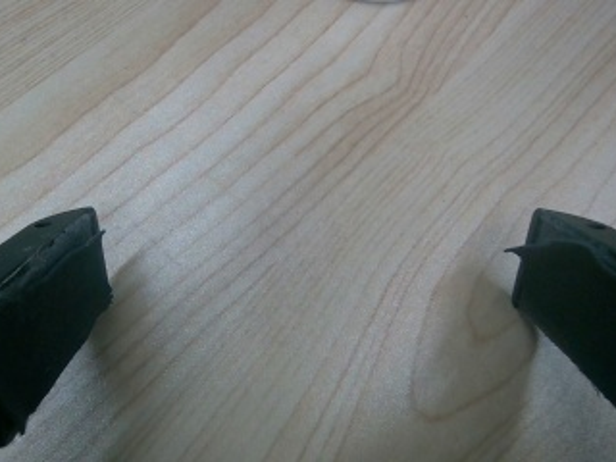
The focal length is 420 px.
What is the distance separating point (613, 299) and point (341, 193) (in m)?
0.059

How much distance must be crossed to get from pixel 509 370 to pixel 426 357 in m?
0.018

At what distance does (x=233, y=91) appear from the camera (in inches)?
4.61

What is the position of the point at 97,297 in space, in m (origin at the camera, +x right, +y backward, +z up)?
(-0.042, -0.080, -0.013)

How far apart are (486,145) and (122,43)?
0.109m

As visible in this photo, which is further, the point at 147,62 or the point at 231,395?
the point at 147,62

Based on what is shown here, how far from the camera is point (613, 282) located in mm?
67

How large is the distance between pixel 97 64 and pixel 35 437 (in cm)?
9.8

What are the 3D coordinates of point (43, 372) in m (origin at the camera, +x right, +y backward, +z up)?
(-0.041, -0.062, -0.022)

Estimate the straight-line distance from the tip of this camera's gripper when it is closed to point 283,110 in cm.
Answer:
3.7

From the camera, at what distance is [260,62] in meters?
0.122

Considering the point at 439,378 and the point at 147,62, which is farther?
the point at 147,62

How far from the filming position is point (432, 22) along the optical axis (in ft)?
0.434

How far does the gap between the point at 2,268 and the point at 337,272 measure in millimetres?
66

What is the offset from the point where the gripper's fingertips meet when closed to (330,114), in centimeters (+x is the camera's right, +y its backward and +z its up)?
(0.4, -0.4, 3.4)

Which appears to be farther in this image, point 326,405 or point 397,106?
point 397,106

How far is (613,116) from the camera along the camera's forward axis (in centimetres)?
12.3

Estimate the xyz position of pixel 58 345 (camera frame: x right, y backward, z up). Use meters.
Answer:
(-0.041, -0.066, -0.019)

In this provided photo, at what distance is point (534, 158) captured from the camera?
4.54 inches

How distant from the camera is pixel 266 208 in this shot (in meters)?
0.104

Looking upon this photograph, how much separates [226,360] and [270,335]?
1.1 cm

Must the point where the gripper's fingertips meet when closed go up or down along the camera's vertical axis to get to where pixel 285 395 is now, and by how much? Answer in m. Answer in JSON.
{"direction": "down", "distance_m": 0.033}

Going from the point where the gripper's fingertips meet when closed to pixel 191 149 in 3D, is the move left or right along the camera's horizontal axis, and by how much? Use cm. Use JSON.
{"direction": "left", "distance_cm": 3.3}

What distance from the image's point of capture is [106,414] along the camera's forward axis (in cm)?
8.3

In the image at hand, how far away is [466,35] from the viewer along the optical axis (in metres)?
0.131
